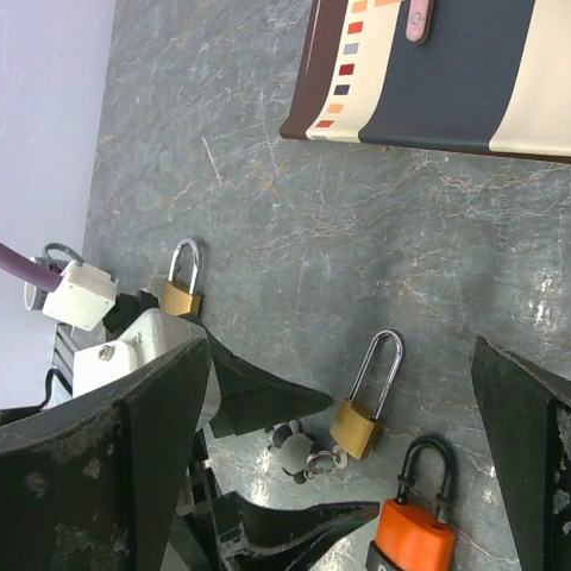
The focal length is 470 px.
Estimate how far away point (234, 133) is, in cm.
42.3
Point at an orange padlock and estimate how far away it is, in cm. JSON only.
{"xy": [415, 538], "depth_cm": 24.0}
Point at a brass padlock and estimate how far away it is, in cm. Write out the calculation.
Pixel: (355, 427)
Edges: (347, 451), (389, 330)
Size in pixels = √((389 - 347)² + (451 - 330)²) = 128 px
Real size ≈ 8.0 cm
Depth = focal length · real size / size in pixels = 470 · 8.0 / 128 = 29.4 cm
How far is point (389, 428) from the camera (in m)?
0.28
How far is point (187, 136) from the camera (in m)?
0.49
